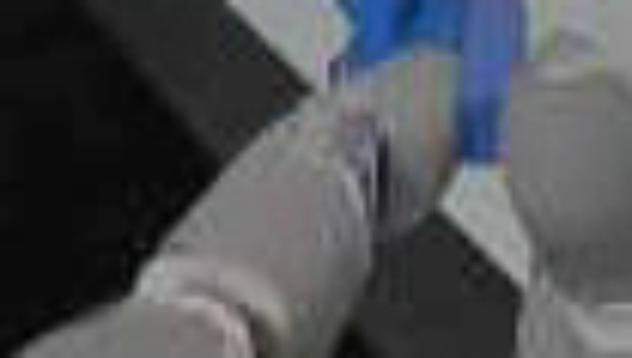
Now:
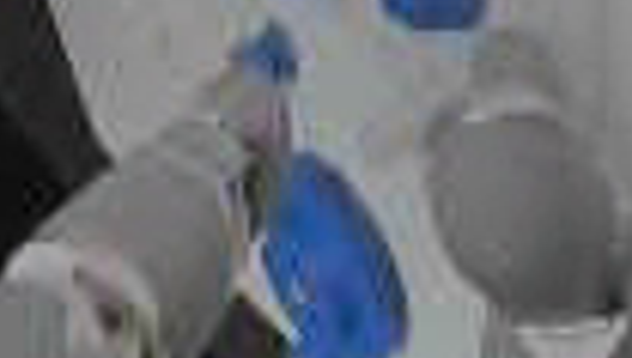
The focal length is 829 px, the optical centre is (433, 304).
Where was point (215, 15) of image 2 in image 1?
out of view
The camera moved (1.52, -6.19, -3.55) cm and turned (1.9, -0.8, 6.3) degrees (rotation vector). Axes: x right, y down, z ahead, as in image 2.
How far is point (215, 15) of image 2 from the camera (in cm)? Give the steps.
In image 1: out of view, so can't triangulate
Depth ≈ 24.5 cm
